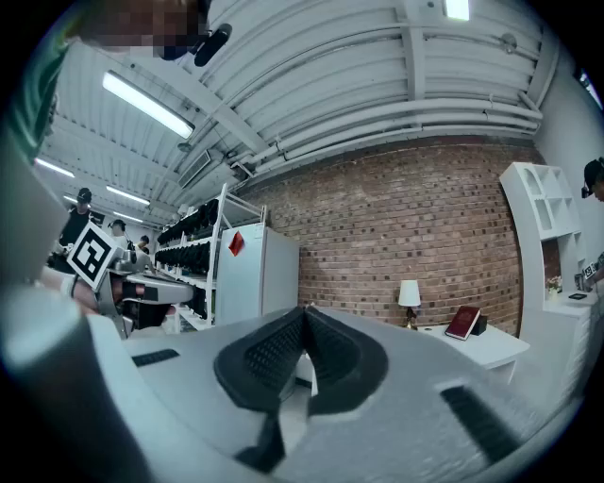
[request] Compute the depth of the point at x=265, y=312 in camera coordinates.
a. 1.93 m
b. 0.88 m
[reply] b.
[request] Compute the depth of the point at x=189, y=193 in camera coordinates.
a. 2.65 m
b. 1.29 m
[reply] a.
[request] Compute the depth of the point at x=278, y=153 in camera coordinates.
a. 0.25 m
b. 0.46 m
c. 1.59 m
d. 0.86 m
[reply] c.
[request] Compute the depth of the point at x=310, y=142 in camera coordinates.
a. 0.92 m
b. 1.39 m
[reply] b.
